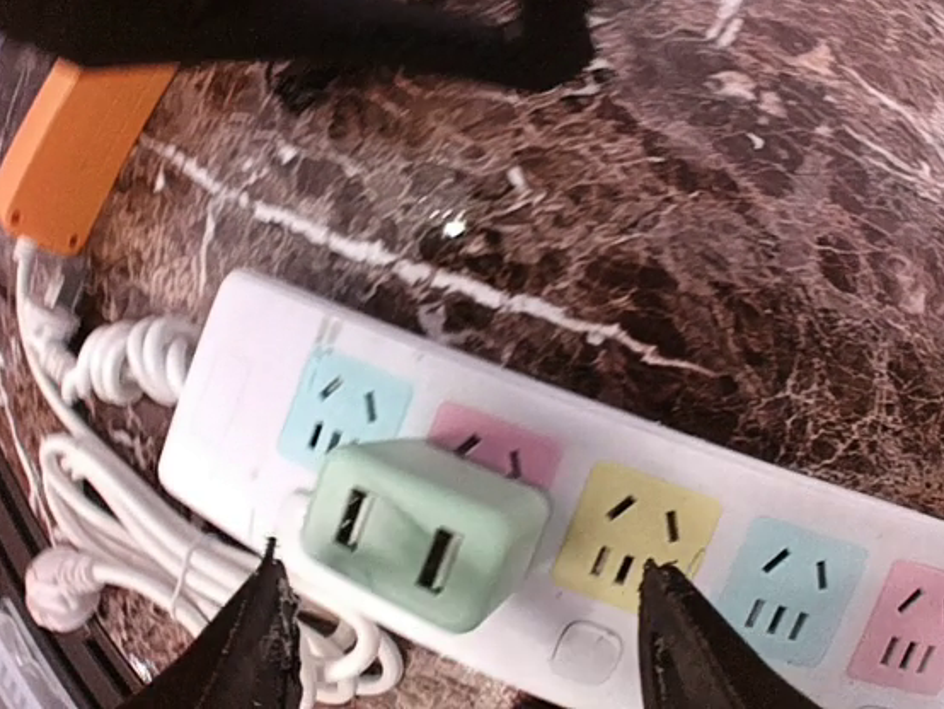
If the mint-green block plug at x=438, y=534 and the power strip at x=881, y=605 were packed in a box in reverse order from how the photo shows them, which side would the power strip at x=881, y=605 be on, left or right?
Answer:
left
If every pixel's x is replaced by the image width minus x, which side of the mint-green block plug at x=438, y=534 does the power strip at x=881, y=605 land on, right or left?
Answer:
left
